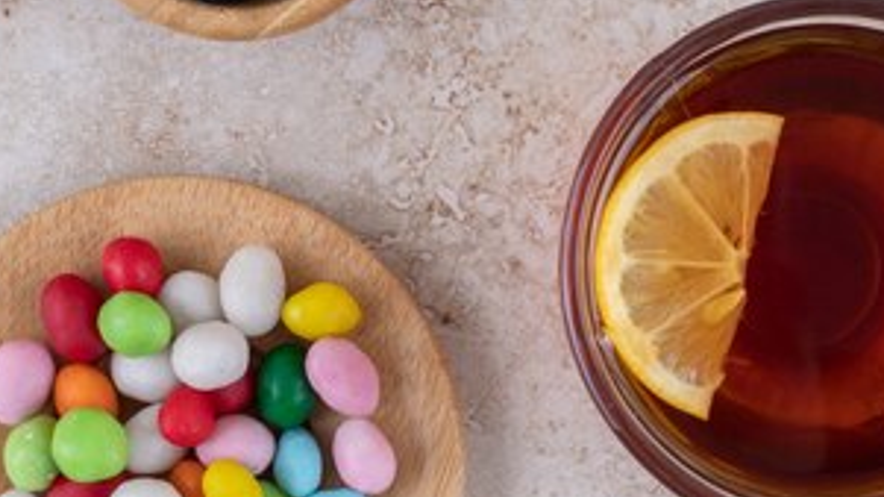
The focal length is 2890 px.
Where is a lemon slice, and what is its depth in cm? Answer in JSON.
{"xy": [682, 251], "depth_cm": 51.3}
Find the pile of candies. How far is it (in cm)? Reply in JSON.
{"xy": [186, 474], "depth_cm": 54.7}
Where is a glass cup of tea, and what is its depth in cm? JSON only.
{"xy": [844, 277], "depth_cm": 51.7}
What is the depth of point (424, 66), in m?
0.57
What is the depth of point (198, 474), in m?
0.55
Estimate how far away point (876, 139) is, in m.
0.52
